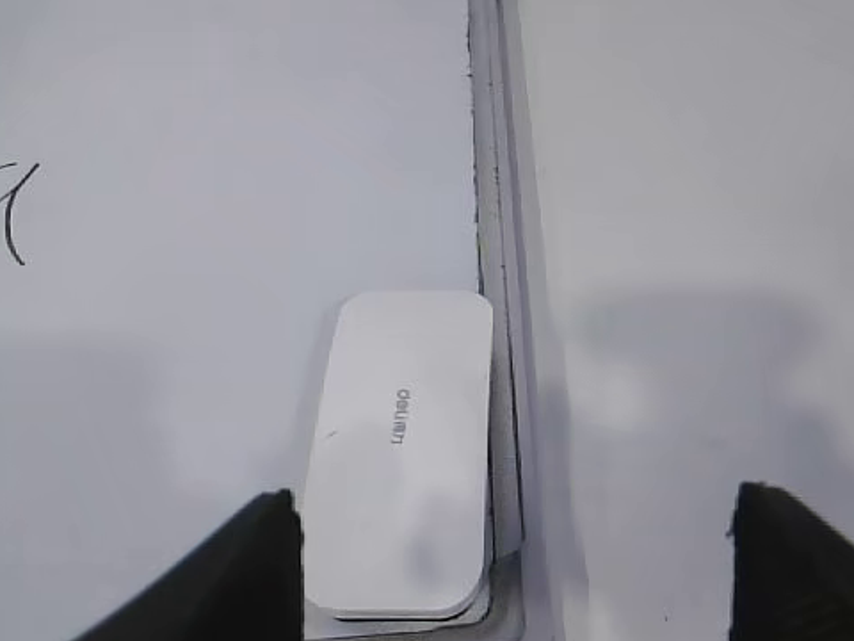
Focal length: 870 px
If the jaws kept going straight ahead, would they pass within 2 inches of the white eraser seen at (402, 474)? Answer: No
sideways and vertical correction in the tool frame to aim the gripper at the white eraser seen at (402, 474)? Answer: Left 36 millimetres, then down 87 millimetres
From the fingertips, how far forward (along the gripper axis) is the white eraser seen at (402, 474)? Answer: Approximately 160 millimetres
